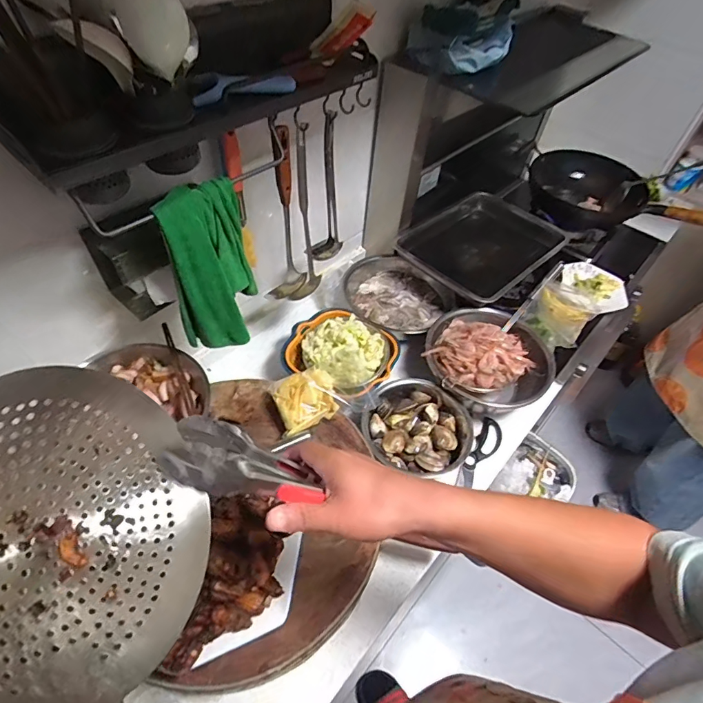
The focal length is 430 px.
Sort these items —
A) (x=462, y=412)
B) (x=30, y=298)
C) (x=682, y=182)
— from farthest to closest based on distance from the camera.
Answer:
(x=682, y=182) > (x=462, y=412) > (x=30, y=298)

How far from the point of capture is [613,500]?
60.17 inches

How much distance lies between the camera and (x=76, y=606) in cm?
39.8

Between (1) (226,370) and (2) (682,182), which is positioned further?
(2) (682,182)

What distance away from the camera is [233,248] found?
1.952 ft

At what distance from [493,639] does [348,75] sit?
5.068 ft

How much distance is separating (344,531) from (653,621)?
11.63 inches

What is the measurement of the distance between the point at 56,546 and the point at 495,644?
1.38m

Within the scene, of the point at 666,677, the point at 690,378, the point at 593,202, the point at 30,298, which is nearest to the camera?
the point at 666,677

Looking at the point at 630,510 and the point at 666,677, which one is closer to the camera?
the point at 666,677

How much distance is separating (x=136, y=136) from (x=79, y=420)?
12.43 inches

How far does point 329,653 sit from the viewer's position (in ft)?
2.05

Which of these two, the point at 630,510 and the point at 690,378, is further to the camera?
the point at 630,510

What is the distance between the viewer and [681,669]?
0.935 ft

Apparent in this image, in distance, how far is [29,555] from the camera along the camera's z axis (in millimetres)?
389

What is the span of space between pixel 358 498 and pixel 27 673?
28.5cm

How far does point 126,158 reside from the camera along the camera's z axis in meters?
0.48

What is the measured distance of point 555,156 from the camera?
1248 millimetres

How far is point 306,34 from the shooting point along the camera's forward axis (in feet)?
2.06

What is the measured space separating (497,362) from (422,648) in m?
1.05

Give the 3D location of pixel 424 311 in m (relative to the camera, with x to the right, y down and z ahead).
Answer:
(0.173, -0.095, 1.022)

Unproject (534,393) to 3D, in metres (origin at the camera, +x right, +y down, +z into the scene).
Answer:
(0.371, 0.086, 0.878)

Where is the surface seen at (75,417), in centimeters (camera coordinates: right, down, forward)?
(-28.2, 6.7, 44.2)
